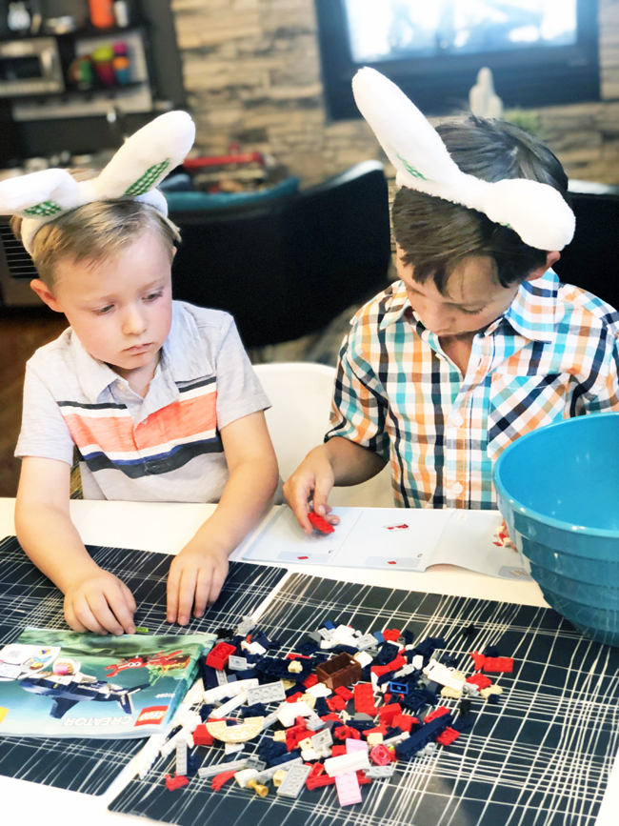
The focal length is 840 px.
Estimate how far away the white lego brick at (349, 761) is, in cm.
61.1
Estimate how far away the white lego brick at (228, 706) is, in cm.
69.4
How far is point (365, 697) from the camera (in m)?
0.680
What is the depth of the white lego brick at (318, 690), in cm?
69.3
